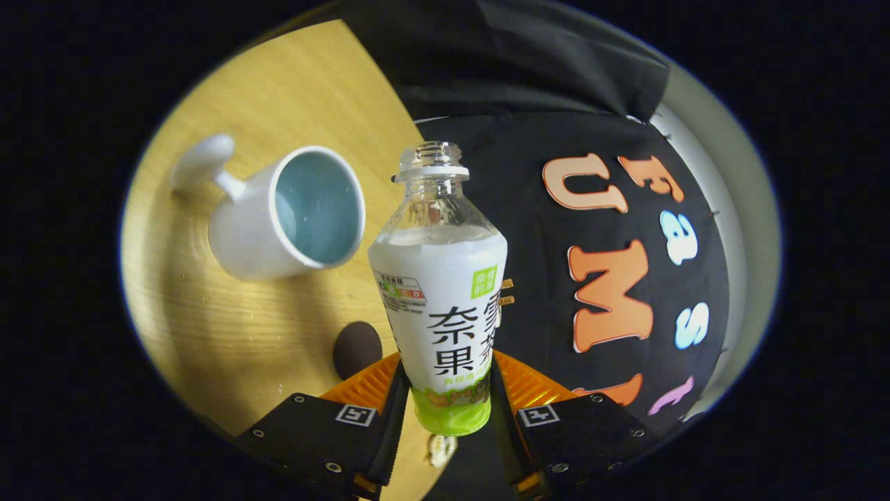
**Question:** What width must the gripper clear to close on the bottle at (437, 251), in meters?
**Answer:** Probably around 0.048 meters.

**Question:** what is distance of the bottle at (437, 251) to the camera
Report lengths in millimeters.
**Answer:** 72 millimeters from the camera.

